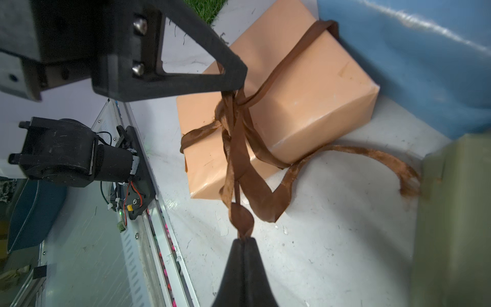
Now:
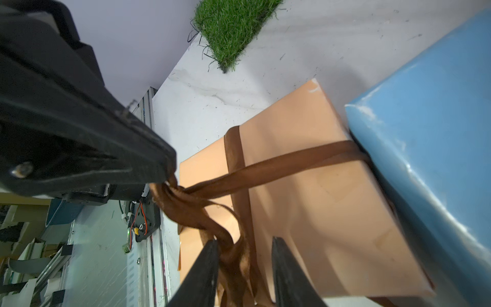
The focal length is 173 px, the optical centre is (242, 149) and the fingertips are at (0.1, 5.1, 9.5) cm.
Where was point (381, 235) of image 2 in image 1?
[343, 67]
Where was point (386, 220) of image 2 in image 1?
[345, 57]
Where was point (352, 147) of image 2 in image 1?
[321, 24]
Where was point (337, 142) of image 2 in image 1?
[311, 26]
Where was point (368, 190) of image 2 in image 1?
[331, 45]
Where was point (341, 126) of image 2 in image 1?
[311, 14]
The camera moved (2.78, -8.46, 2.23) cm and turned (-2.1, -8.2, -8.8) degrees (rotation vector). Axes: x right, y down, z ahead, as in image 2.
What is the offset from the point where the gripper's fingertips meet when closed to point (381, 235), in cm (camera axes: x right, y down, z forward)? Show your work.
In image 1: (343, 67)
Lens distortion: small, but non-square pixels can throw off triangulation
Depth ≈ 8.4 cm
Right of the camera ≈ 6.8 cm
Down from the camera ≈ 3.9 cm
Offset = (right, down, depth) - fingertips = (6.8, 3.9, 8.4) - (0.1, 5.1, 9.5) = (6.7, -1.2, -1.1) cm
Between the fingers? no
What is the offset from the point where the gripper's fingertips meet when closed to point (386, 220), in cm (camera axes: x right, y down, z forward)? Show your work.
In image 1: (345, 57)
Lens distortion: small
Without the rotation = (345, 57) rotated by (2.1, 8.2, 8.8) degrees = (400, 59)
Disparity in y = 59 - 220 = -161 px
Pixels from centre = 59 - 149 = -90 px
Depth = (focal length * move down - pixels from centre * move ahead) / disparity = (173 * (-8.46) - (-90) * 2.23) / (-161) = (-1463.58 - (-200.7)) / (-161) = -1262.88 / (-161) = 7.8 cm
Right of the camera ≈ 6.5 cm
Down from the camera ≈ 3.0 cm
Offset = (right, down, depth) - fingertips = (6.5, 3.0, 7.8) - (0.1, 5.1, 9.5) = (6.4, -2.1, -1.7) cm
Between the fingers? no
